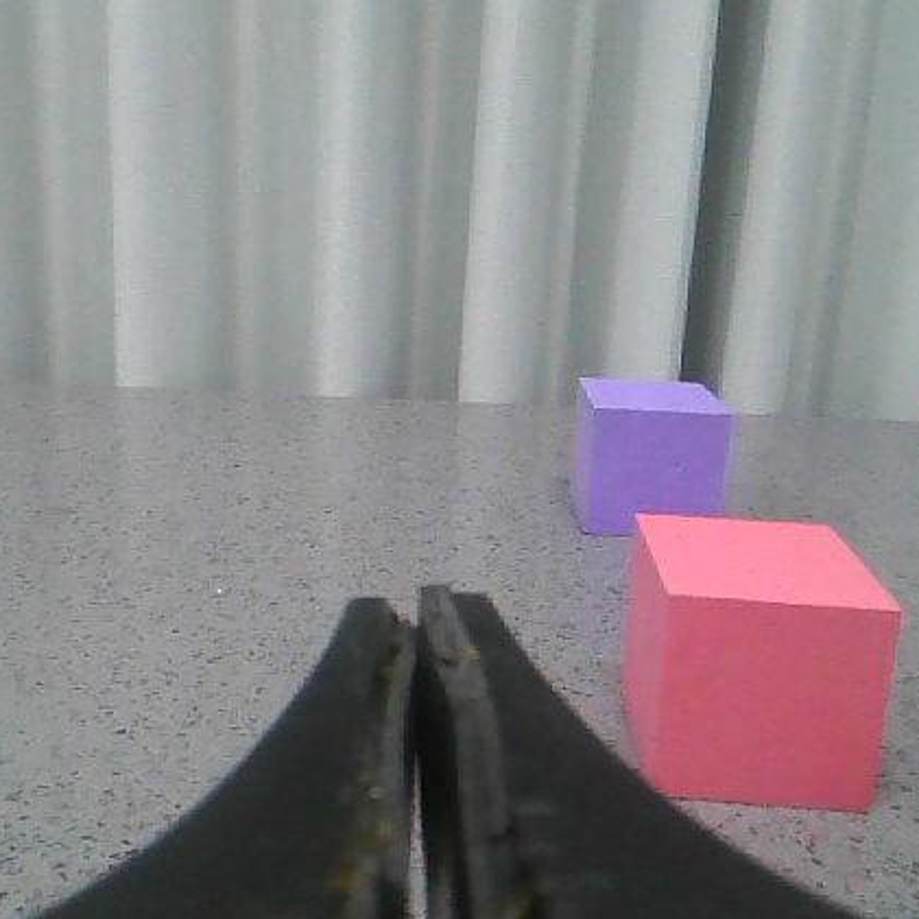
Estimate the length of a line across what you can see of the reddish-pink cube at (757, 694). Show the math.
Actual size ~ 8.3 cm
Edges: (749, 802), (771, 521)
Size in pixels = sqrt((771 - 749)**2 + (802 - 521)**2) = 282 px
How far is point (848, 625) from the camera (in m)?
0.280
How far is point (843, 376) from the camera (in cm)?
74.4
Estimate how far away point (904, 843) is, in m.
0.282
